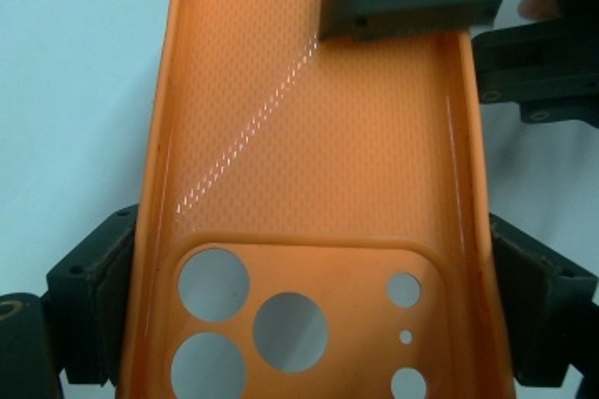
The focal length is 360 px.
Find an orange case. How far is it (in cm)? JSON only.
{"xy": [316, 163], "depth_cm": 8.2}
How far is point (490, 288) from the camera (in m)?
0.07
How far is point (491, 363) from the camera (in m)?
0.07
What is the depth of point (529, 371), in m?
0.06
